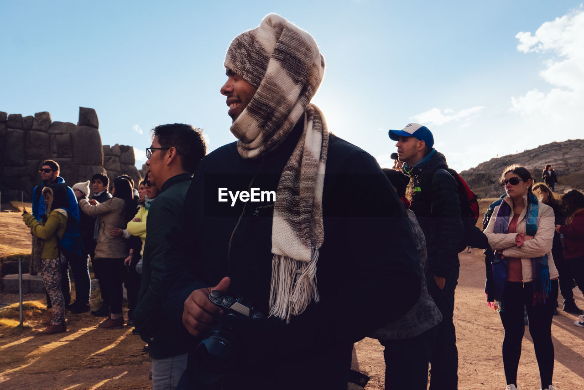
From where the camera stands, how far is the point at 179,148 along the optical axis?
9.03ft

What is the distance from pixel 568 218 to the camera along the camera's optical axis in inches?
234

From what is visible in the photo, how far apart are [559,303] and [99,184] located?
9075 mm

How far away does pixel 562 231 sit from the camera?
19.2 ft

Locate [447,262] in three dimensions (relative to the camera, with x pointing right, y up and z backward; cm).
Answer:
(124, -53, -313)

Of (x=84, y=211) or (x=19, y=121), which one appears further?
(x=19, y=121)

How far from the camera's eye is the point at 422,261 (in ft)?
9.56

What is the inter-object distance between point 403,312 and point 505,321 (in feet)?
10.2

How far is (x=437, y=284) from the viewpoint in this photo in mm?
3145

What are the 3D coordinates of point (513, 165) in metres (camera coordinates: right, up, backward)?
(2.39, 0.32, -4.26)

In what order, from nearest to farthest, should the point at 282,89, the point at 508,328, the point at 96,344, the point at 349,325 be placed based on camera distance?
the point at 349,325 → the point at 282,89 → the point at 508,328 → the point at 96,344

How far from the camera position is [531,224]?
3801 mm

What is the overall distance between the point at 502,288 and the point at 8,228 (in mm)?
13878

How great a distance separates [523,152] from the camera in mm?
43219

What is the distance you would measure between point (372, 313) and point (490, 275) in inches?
129

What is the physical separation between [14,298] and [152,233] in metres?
7.63

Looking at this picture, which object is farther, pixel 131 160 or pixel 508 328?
pixel 131 160

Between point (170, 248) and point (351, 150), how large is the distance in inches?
33.0

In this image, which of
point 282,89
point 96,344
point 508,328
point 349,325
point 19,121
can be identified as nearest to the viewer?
point 349,325

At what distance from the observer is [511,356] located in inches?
144

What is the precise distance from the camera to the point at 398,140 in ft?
12.3

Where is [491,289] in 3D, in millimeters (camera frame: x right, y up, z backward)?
(1951, -925, -3846)

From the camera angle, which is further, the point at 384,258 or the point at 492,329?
the point at 492,329
